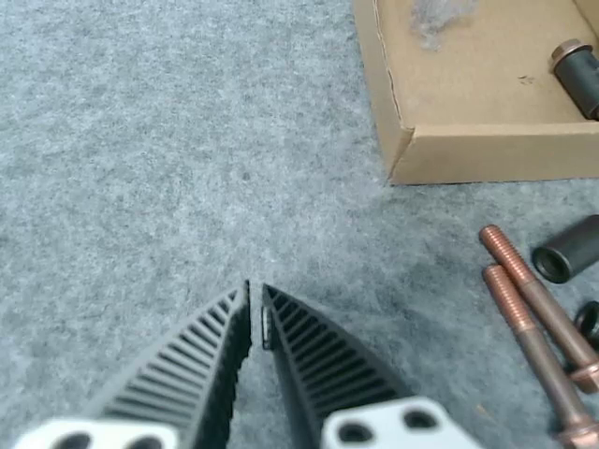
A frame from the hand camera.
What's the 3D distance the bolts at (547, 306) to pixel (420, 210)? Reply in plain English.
I get 0.061 m.
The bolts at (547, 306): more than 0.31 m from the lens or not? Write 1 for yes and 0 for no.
0
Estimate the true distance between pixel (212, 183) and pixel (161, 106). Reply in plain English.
About 0.055 m.
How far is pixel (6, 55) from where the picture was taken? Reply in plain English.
0.230 m, roughly.
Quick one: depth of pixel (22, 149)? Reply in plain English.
It's 0.203 m away.
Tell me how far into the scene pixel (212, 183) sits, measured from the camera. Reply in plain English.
Its depth is about 0.194 m.
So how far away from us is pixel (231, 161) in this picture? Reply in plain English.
Depth: 0.199 m.
